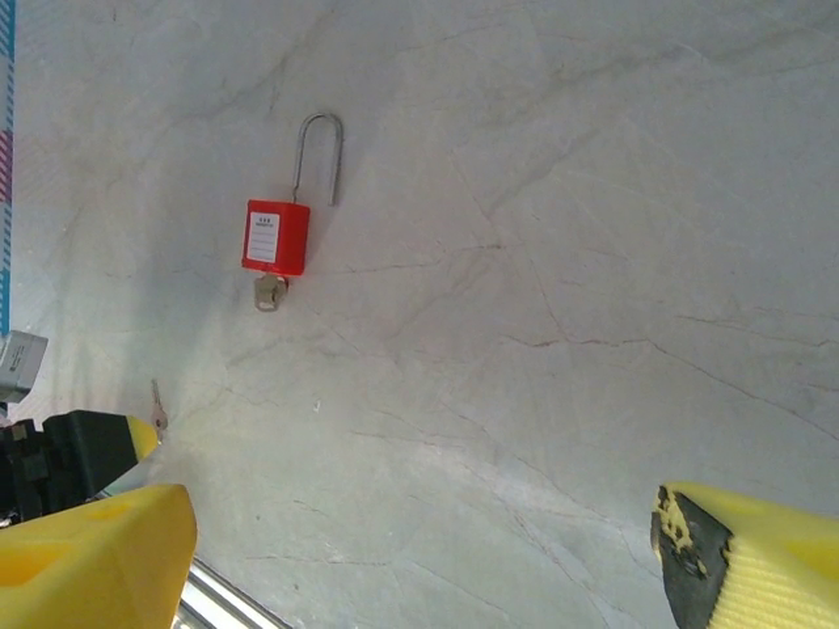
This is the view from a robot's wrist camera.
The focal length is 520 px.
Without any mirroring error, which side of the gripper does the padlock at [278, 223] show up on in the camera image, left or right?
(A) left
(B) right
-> (A)
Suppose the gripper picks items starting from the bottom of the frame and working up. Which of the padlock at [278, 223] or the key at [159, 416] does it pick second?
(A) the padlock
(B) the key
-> (A)
